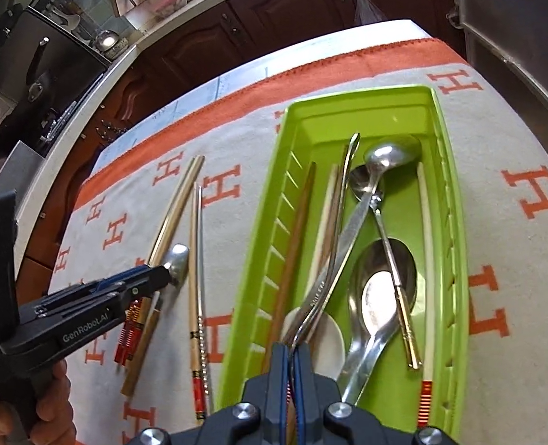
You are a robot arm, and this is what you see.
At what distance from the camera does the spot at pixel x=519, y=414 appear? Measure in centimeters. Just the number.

9.1

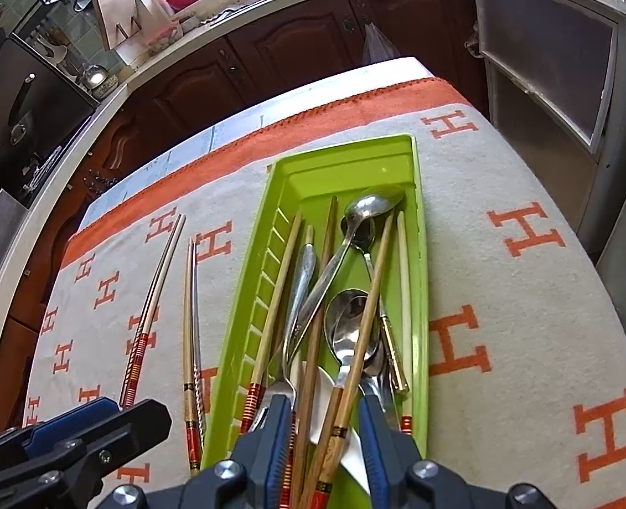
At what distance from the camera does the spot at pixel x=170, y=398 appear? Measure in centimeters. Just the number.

24.0

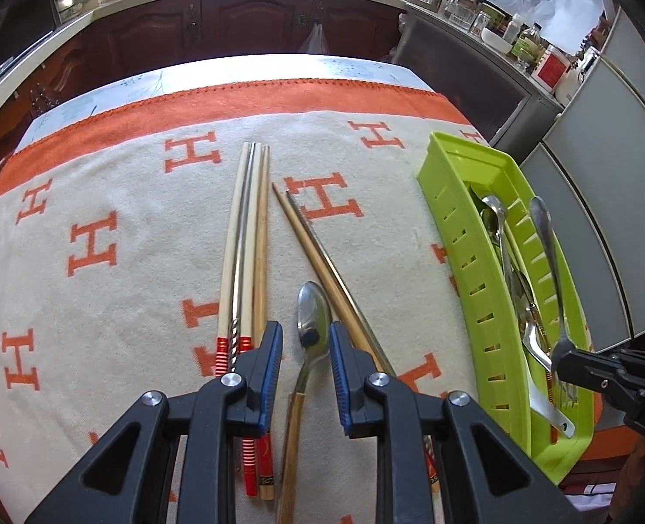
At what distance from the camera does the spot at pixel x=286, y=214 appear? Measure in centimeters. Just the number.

17.7

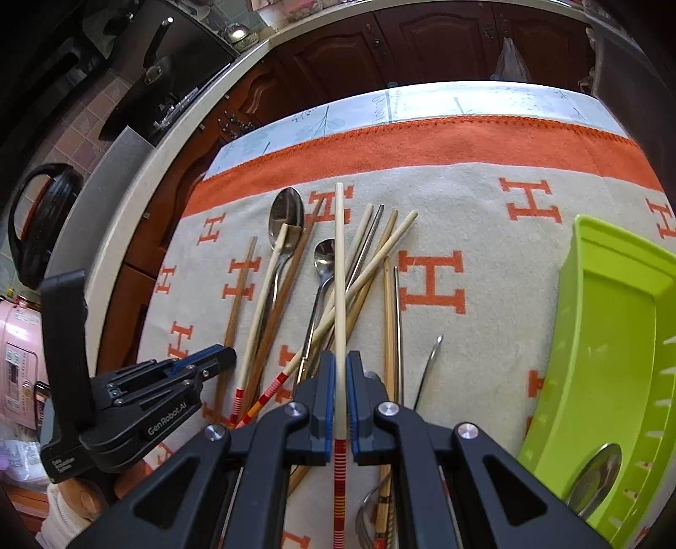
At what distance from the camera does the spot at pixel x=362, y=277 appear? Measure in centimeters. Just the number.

17.7

